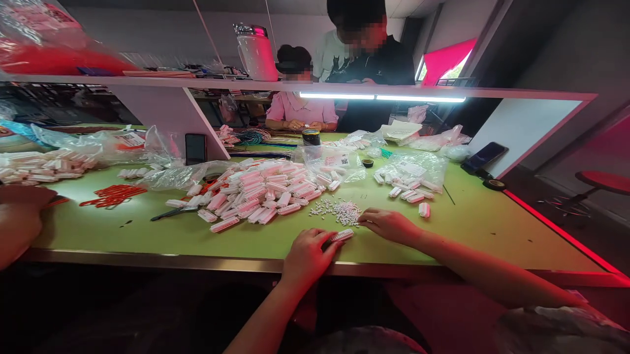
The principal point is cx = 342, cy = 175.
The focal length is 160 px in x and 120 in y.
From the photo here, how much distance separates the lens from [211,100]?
202.8 cm

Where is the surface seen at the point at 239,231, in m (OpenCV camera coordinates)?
(-0.246, 0.177, 0.383)

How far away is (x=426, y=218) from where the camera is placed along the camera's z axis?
16.84 inches

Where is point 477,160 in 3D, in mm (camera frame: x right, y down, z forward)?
(779, -123, 928)

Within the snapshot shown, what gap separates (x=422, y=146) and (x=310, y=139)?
0.596 metres

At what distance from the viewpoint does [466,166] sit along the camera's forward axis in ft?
3.562

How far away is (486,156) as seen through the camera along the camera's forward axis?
0.858 meters

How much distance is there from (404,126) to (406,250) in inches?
32.01

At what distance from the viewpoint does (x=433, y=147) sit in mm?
824

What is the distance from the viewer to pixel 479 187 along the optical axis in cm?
56.8

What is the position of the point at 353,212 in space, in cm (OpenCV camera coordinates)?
(2.9, 13.1, 42.8)

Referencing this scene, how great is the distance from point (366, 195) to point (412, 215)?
14.7cm

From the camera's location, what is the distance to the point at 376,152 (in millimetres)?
721

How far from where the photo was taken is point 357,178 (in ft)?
1.765

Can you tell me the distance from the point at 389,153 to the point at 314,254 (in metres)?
0.637

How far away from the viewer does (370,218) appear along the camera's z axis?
0.338 m

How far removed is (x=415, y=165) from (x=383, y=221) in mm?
379

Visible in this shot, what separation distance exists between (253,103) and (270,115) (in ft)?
7.615
